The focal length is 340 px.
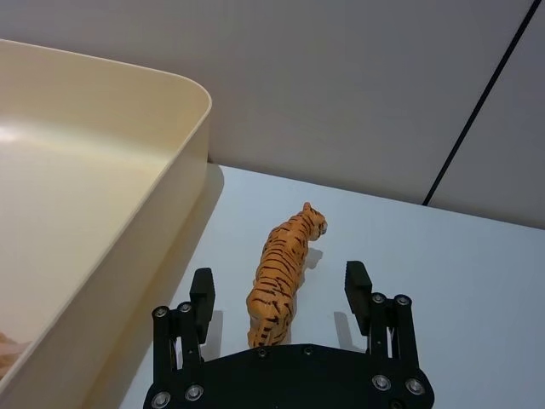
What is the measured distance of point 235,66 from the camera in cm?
27.0

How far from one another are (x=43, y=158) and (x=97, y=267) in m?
0.200

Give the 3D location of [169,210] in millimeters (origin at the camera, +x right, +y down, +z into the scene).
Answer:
(-63, 3, 202)

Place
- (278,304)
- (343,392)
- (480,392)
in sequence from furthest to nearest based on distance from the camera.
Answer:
(480,392) → (278,304) → (343,392)

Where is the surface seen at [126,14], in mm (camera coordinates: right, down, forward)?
(-114, -147, 256)

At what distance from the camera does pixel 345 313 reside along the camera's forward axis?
8.86 inches

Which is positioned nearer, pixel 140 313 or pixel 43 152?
pixel 140 313

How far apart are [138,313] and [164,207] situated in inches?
2.74

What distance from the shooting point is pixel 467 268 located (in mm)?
267

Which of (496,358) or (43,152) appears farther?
(43,152)

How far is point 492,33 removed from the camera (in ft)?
0.759

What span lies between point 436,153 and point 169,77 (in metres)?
0.235

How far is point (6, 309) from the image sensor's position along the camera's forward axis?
197 mm

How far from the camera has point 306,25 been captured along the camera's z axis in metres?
0.243

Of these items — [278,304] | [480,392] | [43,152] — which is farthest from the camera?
[43,152]

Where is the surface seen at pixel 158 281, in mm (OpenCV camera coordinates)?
(-76, 51, 220)

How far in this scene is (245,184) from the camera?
29.2 cm

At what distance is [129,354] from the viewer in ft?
0.618

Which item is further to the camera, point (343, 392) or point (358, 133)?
point (358, 133)

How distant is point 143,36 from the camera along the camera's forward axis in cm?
26.5

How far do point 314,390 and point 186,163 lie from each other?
151mm

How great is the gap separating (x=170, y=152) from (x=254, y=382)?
237 mm

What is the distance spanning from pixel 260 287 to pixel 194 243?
91 millimetres
